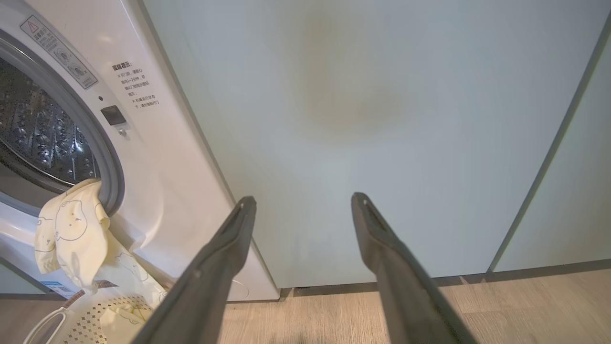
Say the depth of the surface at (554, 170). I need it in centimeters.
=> 29.8 cm
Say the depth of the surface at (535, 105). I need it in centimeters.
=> 24.6 cm
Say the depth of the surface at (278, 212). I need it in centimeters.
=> 34.9 cm
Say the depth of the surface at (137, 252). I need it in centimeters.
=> 42.3 cm
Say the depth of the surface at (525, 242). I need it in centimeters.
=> 38.9 cm
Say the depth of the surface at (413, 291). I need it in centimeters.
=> 6.0 cm
